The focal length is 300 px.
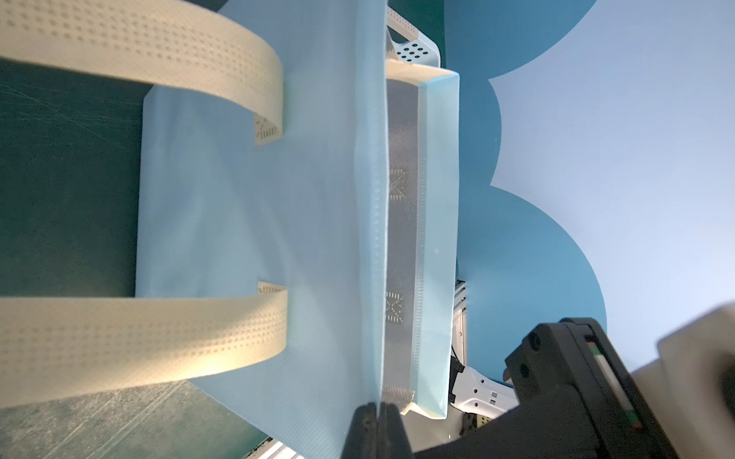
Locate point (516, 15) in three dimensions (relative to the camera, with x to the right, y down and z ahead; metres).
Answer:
(0.296, -0.396, 0.576)

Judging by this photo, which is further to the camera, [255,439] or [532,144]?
[532,144]

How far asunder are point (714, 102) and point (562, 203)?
0.247 metres

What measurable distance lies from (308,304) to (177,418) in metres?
0.319

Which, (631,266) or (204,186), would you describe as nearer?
(204,186)

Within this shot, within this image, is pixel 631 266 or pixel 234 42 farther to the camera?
pixel 631 266

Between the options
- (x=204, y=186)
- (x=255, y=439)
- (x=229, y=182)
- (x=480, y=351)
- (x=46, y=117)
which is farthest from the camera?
(x=480, y=351)

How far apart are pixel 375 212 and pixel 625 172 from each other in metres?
0.639

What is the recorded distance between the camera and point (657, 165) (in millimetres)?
487

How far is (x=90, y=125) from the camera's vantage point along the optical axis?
0.836ft

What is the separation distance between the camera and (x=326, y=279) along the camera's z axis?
0.108m

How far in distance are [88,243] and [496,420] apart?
32.5cm

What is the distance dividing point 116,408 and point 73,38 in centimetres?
32.9

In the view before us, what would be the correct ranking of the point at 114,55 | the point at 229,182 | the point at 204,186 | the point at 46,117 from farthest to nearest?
the point at 46,117, the point at 204,186, the point at 229,182, the point at 114,55

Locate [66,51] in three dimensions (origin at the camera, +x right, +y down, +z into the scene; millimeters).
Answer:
(-75, -42, 79)

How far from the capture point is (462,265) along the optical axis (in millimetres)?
779

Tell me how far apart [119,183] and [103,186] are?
0.036 feet

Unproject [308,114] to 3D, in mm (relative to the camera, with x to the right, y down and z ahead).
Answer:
(-21, -38, 107)

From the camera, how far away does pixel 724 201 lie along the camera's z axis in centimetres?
44.3

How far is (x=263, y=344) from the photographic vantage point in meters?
0.113

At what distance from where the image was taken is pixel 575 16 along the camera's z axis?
518 mm

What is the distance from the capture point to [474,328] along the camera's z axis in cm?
79.9

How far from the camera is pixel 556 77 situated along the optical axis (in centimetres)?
55.5
